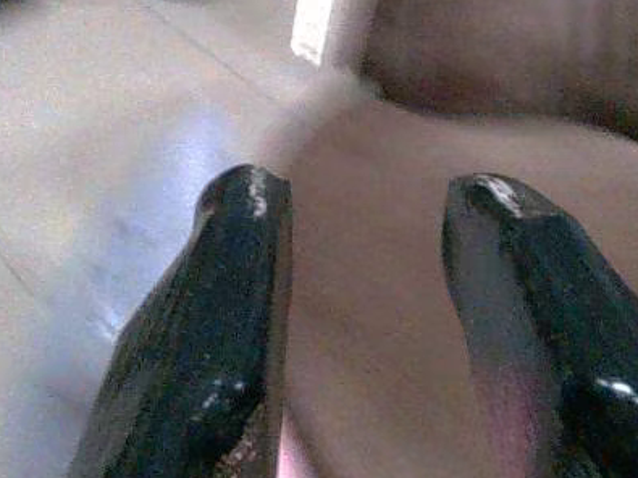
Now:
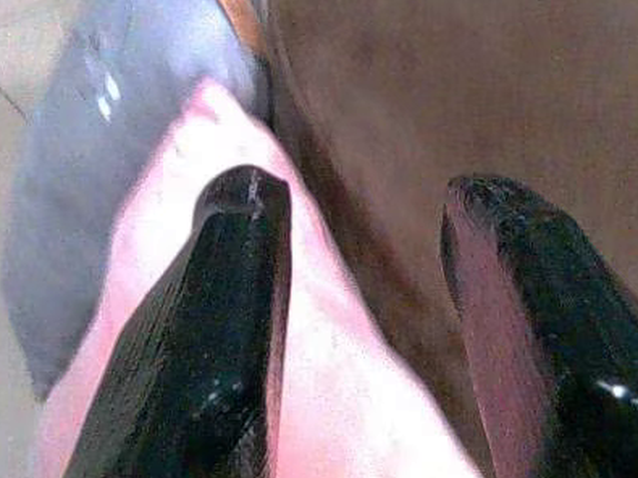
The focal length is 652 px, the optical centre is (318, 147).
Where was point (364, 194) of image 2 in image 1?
[317, 428]
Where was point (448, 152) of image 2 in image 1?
[378, 403]
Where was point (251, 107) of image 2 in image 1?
hidden
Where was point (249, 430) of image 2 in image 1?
on the gripper
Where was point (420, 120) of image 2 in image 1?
[359, 374]
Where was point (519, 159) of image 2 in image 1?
[427, 413]
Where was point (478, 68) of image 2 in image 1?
[403, 334]
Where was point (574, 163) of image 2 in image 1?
[465, 420]
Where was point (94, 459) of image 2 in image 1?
on the gripper
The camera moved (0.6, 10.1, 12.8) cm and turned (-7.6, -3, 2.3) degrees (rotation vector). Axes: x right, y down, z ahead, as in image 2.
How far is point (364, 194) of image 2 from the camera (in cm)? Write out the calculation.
In image 1: (317, 428)
Lens distortion: small
With the camera's turn undone = (317, 428) rotated by (7.6, 3, -2.3) degrees = (360, 330)
Parallax in y = 330 − 194 = 136 px
Pixels from centre = 330 − 147 = 183 px
Depth = (focal length × move down − pixels from centre × move ahead) ÷ parallax = (652 × 10.1 − 183 × 12.8) ÷ 136 = (6585.2 − 2342.4) ÷ 136 = 4242.8 ÷ 136 = 31.2 cm
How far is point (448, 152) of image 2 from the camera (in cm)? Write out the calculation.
In image 1: (378, 403)
Lens distortion: small
With the camera's turn undone = (378, 403) rotated by (7.6, 3, -2.3) degrees = (418, 306)
Parallax in y = 306 − 152 = 154 px
Pixels from centre = 306 − 147 = 159 px
Depth = (focal length × move down − pixels from centre × move ahead) ÷ parallax = (652 × 10.1 − 159 × 12.8) ÷ 154 = (6585.2 − 2035.2) ÷ 154 = 4550 ÷ 154 = 29.5 cm
